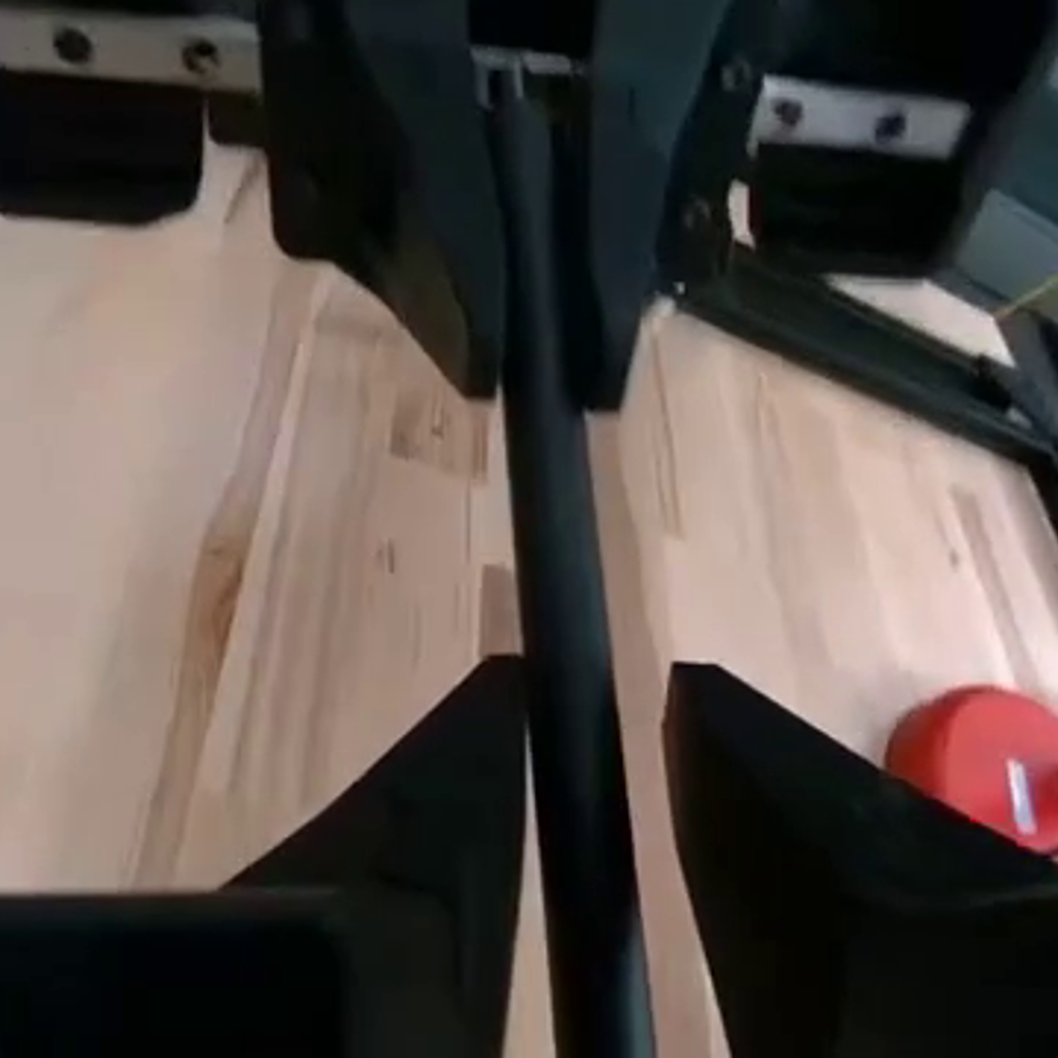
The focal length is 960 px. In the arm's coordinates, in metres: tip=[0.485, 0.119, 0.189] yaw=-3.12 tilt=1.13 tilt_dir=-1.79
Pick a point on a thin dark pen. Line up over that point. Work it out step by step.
Thin dark pen: at (545, 442)
Going straight down, the gripper lands at: (220, 1046)
Error right in the picture ≈ -0.014 m, ignoring height (the point only appears right of the landing spot because of the viewpoint)
Error up in the picture ≈ 0.024 m
Picture right, in the arm's axes = (cos(yaw), sin(yaw)) = (cos(-3.12), sin(-3.12)) = (-1.000, -0.022)
Picture up, in the arm's axes = (-sin(yaw), cos(yaw)) = (0.022, -1.000)
Move = error right × picture right + error up × picture up = -0.014 × (-1.000, -0.022) + 0.024 × (0.022, -1.000) = (0.015, -0.024) m
Target = tip + move = (0.485, 0.119) + (0.015, -0.024) = (0.500, 0.095) m
Length of the move = √(0.015² + (-0.024)²) = 0.028 m
Lined up to begin with (within 0.02 m)? 0.028 ≥ 0.02, so no
